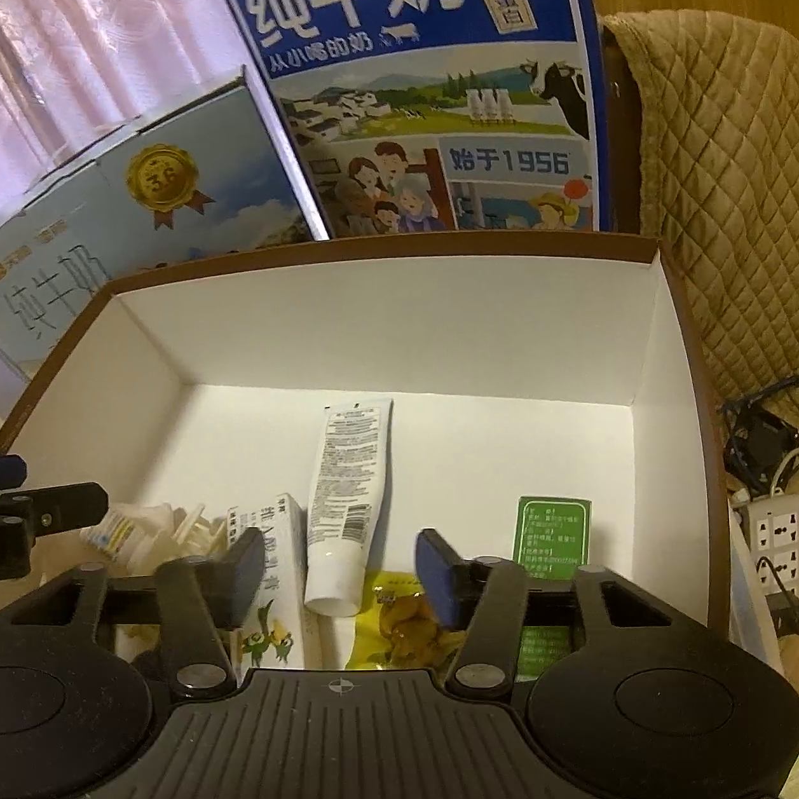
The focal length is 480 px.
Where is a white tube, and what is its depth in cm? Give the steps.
Position in the image: (348, 482)
Opposite edges: (311, 499), (381, 512)
Span in the image = sqrt((381 - 311)^2 + (512 - 499)^2) = 71 px
Physical span ≈ 3.9 cm
Depth = focal length * physical span / span in the image = 480 * 3.9 / 71 = 26.4 cm
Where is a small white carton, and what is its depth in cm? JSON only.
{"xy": [277, 557], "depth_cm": 23.5}
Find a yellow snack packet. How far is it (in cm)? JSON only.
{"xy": [405, 614], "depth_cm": 20.7}
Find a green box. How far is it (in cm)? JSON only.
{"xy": [554, 526], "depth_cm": 16.8}
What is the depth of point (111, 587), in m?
0.082
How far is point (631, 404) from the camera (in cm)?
24.0
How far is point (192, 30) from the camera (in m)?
0.819
